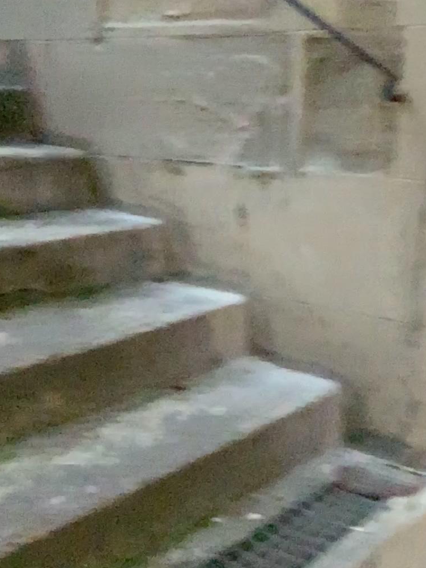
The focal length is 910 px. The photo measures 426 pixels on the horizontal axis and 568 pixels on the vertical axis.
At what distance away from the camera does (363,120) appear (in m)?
2.02

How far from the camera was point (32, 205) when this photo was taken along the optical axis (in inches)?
95.7

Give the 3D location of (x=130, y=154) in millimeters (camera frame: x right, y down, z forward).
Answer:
(-229, -357, 2514)

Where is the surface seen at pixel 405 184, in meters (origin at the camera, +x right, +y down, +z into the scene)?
(0.42, -0.22, 1.96)

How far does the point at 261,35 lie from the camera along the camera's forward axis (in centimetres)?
218

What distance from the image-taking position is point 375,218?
2024mm

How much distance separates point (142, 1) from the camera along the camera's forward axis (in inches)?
94.8

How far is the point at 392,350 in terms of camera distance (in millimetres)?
2041

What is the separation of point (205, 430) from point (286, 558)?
318mm

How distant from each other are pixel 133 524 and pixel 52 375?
36 cm

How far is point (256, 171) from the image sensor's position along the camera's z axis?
224 centimetres

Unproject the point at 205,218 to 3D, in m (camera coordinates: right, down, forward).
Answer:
(-0.02, -0.17, 2.37)

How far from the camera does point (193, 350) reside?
6.92 feet

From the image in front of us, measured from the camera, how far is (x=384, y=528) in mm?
1799
